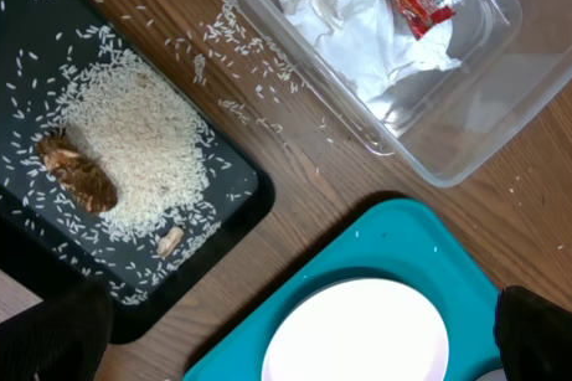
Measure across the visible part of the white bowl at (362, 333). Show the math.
Real span ≈ 16.8 cm
Edges: (278, 330), (446, 330)
Span in pixels = 446 - 278 = 168 px
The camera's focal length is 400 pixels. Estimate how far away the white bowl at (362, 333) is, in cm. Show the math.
Depth = focal length * real span / span in pixels = 400 * 16.8 / 168 = 40.0 cm
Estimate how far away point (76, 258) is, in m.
0.329
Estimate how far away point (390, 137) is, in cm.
26.1
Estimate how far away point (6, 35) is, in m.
0.290
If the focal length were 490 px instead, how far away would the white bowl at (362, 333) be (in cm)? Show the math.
Depth = focal length * real span / span in pixels = 490 * 16.8 / 168 = 49.0 cm
